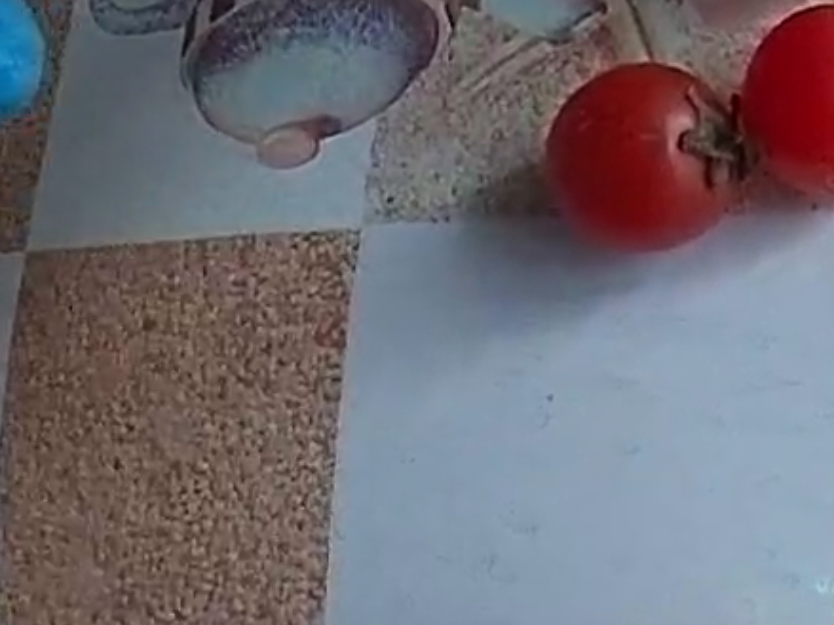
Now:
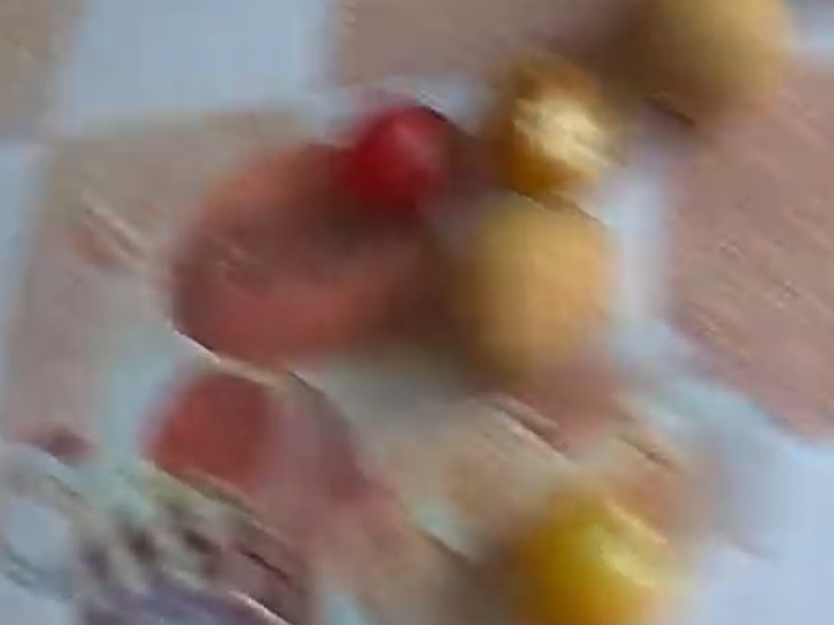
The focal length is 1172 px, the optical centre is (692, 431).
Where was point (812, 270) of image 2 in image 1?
out of view
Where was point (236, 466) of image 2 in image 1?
out of view
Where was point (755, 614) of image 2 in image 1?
out of view
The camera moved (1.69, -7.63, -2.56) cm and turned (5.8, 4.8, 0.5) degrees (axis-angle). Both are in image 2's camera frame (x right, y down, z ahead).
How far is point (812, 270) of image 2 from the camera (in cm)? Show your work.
Match in image 1: out of view, so can't triangulate
Depth ~ 17.9 cm
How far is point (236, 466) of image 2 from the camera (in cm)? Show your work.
Match in image 1: out of view, so can't triangulate
Depth ~ 18.8 cm
